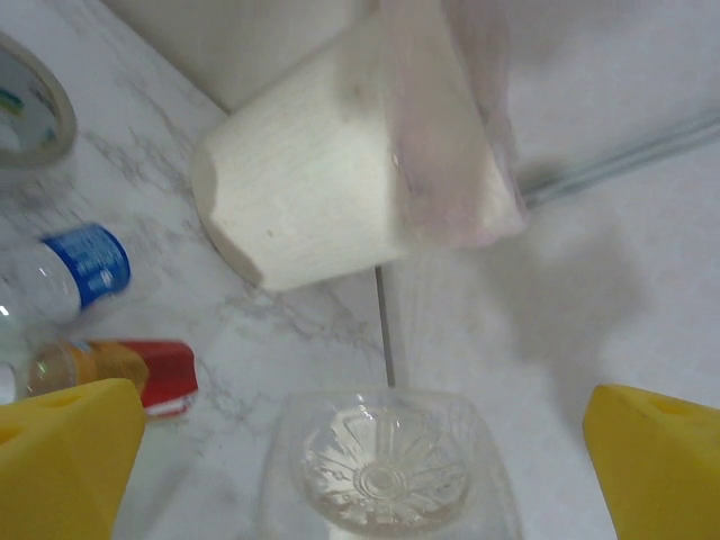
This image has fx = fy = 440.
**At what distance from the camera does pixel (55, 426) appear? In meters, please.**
0.072m

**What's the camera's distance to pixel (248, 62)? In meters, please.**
0.527m

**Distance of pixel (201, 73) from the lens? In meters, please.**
0.534m

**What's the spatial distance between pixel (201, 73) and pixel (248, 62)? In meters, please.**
0.060m

